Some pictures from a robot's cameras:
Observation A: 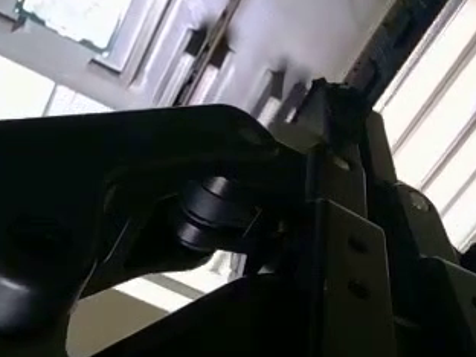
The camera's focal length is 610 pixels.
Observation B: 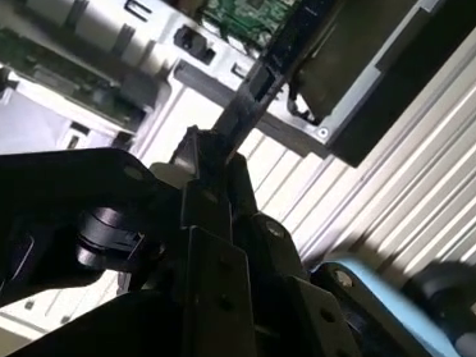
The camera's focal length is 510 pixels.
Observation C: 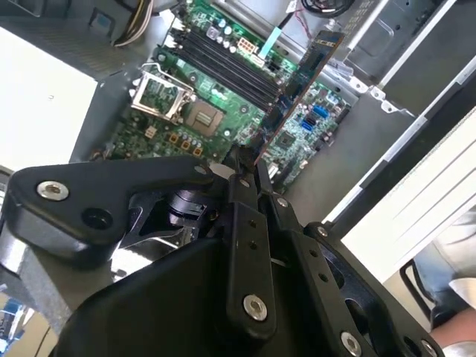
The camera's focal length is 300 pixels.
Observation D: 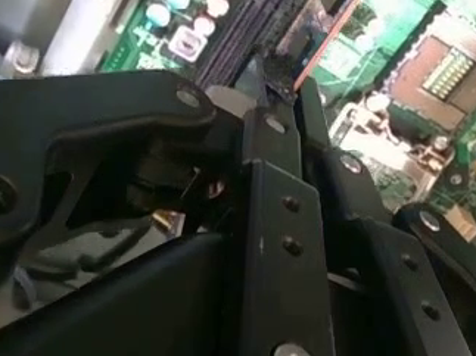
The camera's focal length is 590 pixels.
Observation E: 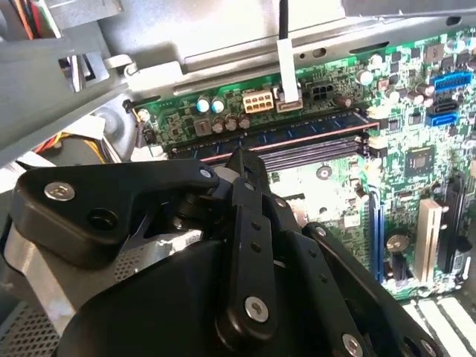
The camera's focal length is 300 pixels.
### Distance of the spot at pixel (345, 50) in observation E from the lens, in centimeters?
19.3 centimetres

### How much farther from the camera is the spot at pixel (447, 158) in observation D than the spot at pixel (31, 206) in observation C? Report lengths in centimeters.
18.4 centimetres

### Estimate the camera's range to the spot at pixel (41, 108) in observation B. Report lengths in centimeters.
39.4 centimetres

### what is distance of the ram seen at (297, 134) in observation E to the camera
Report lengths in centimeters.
18.3 centimetres

